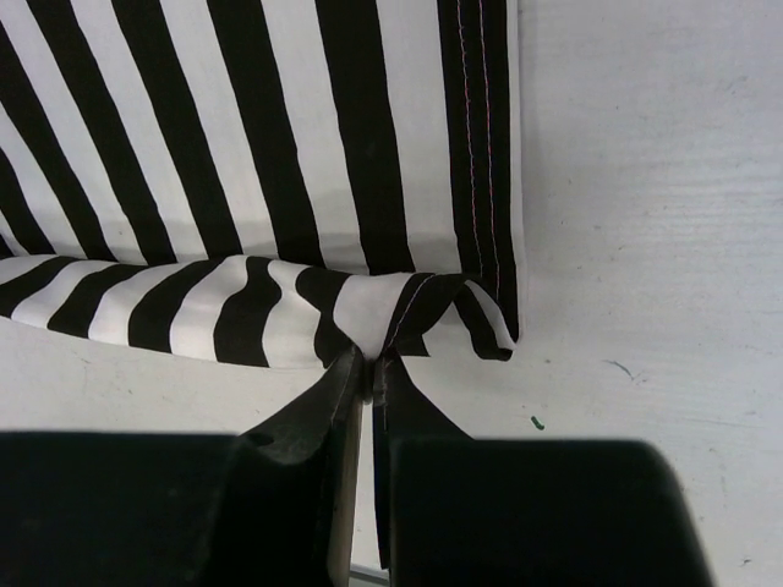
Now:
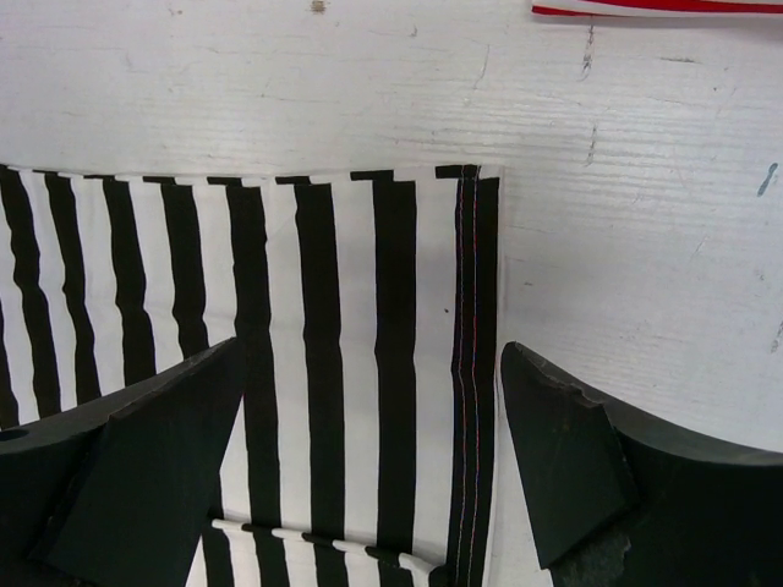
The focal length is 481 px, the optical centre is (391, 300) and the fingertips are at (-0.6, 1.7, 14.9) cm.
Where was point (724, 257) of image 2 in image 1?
out of view
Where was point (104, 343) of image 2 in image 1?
out of view
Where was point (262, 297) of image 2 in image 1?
out of view
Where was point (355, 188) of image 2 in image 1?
out of view
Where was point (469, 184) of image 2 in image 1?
out of view
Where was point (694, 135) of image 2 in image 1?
out of view
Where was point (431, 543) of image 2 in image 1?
[437, 241]
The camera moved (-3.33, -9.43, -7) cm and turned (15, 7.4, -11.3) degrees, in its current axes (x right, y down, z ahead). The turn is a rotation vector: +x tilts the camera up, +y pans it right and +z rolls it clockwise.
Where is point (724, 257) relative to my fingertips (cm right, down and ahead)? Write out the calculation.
In image 1: out of view, so can't triangulate
Depth ≈ 18.4 cm
Right of the camera ≈ 12.9 cm
Down from the camera ≈ -1.7 cm
Offset = (right, down, depth) − fingertips = (12.9, -1.7, 18.4) − (-0.6, 1.7, 14.9) = (13.5, -3.4, 3.5) cm
Between the fingers? no
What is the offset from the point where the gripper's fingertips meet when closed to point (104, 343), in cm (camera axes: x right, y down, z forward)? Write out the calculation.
In image 1: out of view, so can't triangulate
Depth ≈ 28.0 cm
Right of the camera ≈ -16.9 cm
Down from the camera ≈ 2.5 cm
Offset = (right, down, depth) − fingertips = (-16.9, 2.5, 28.0) − (-0.6, 1.7, 14.9) = (-16.3, 0.8, 13.1) cm
Between the fingers? no
